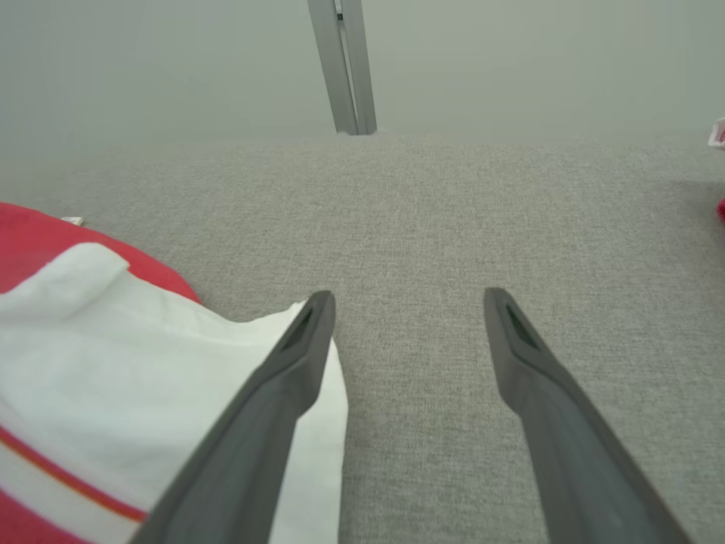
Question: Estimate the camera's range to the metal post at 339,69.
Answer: The depth is 59.1 centimeters.

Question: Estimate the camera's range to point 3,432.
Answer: The depth is 10.5 centimeters.

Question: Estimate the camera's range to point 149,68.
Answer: The depth is 65.5 centimeters.

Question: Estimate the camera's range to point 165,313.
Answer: The depth is 16.3 centimeters.

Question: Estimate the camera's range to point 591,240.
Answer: The depth is 20.4 centimeters.

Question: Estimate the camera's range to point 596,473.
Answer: The depth is 5.9 centimeters.

